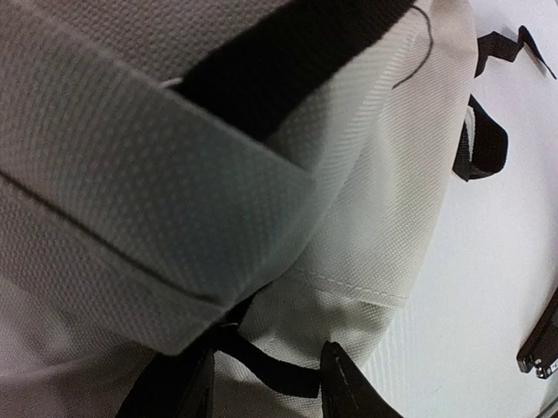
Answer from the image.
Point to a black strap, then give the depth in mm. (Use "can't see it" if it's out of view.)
(272, 373), 85 millimetres
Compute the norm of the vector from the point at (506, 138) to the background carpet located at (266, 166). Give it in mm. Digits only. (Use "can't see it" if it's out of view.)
can't see it
